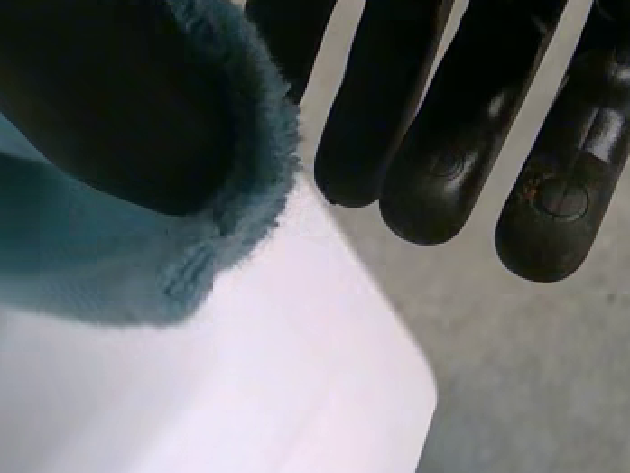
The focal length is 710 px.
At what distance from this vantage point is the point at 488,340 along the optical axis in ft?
2.564

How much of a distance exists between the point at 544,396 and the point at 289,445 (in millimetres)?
380

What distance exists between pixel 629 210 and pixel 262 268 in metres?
0.365

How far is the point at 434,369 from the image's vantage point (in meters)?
0.814

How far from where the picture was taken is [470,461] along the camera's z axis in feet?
2.747

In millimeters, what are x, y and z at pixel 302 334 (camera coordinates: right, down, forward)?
(-10, 84, 607)

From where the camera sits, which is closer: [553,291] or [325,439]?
[325,439]

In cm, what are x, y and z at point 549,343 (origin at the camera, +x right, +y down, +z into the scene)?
(25.3, 11.6, 75.9)

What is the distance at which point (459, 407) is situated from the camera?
0.819 metres

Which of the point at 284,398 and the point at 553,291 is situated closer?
the point at 284,398

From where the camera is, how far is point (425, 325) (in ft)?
2.625

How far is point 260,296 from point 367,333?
0.559 feet

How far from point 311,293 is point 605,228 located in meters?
0.302

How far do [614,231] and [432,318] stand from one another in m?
0.213

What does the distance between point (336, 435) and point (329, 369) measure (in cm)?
6.2

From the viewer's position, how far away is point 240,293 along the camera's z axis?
0.562 meters

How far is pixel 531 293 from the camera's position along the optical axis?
0.749 metres

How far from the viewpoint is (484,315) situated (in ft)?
2.536

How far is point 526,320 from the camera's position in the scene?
760 millimetres

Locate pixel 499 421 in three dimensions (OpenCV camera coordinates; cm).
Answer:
(21.2, 21.3, 80.8)
